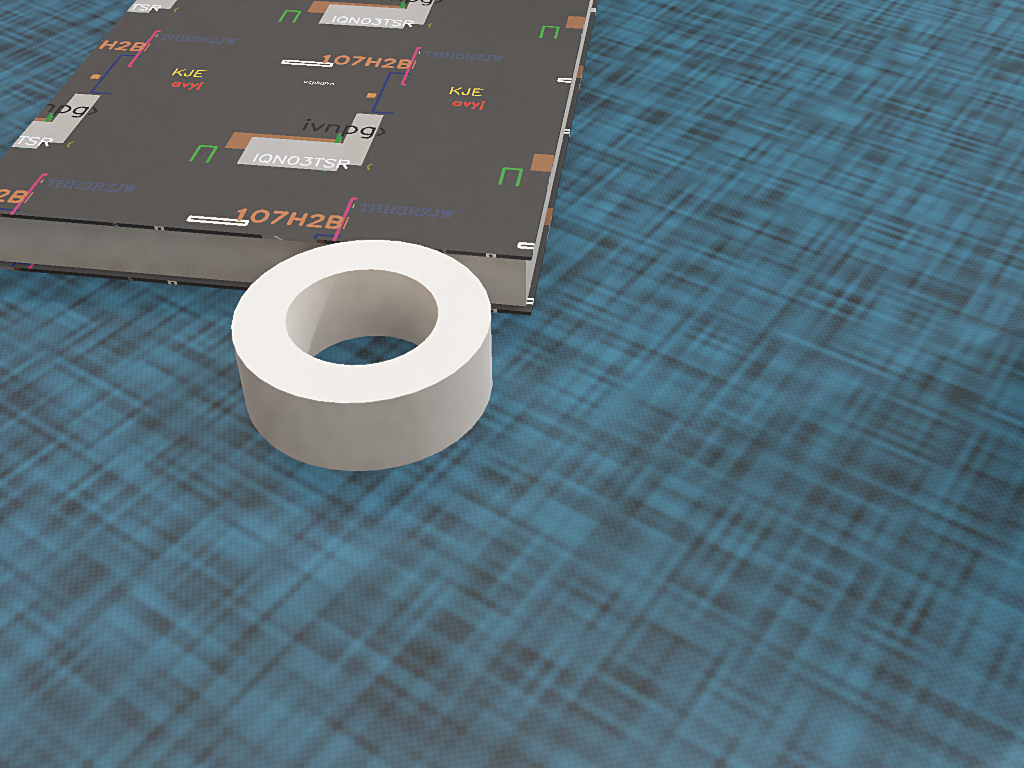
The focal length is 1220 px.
Q1. Along the viewing direction, how far away is point column 122, row 25, in inches?
A1. around 14.2 inches

Q2. Tell me: point column 855, row 209 or point column 11, row 745, which is nearer the camera?
A2. point column 11, row 745

Q3. How far does point column 127, row 284 lie from the point of view of this shot, in inches?
A3. around 11.6 inches

Q4. What is the distance between the camera and point column 379, row 143, in inches?
A4. around 12.2 inches

Q5. Point column 327, row 672 further away than point column 766, row 6? Write 1 for yes and 0 for no.
A5. 0

Q6. Roughly how far is point column 122, row 25 from point column 855, row 209 in the actual scene, in inches?
A6. around 8.6 inches

